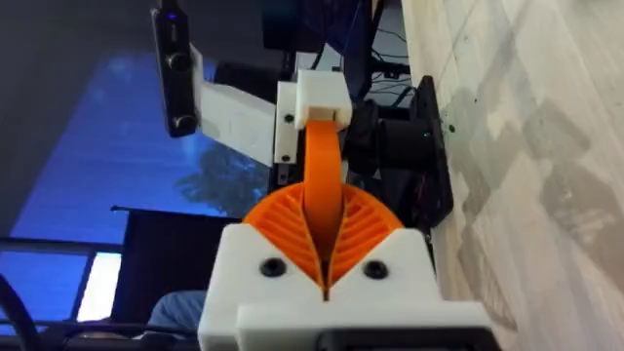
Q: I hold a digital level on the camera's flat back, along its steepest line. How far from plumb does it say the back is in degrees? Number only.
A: 3
